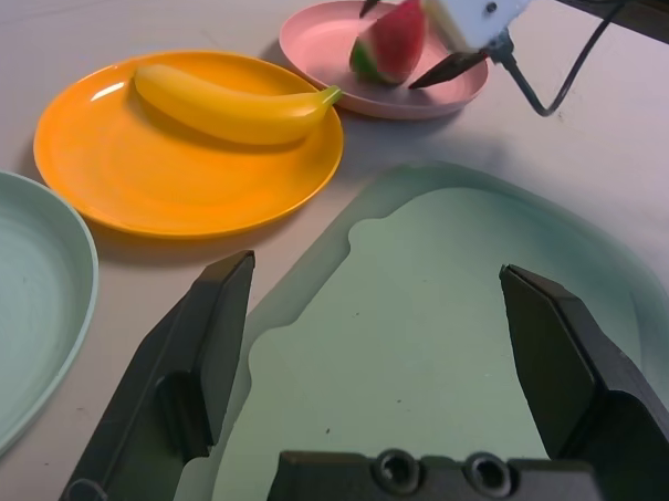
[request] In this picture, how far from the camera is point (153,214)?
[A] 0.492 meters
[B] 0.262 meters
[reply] B
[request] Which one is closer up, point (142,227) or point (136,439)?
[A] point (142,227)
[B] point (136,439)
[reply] B
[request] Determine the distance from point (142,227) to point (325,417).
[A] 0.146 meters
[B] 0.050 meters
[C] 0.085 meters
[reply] A
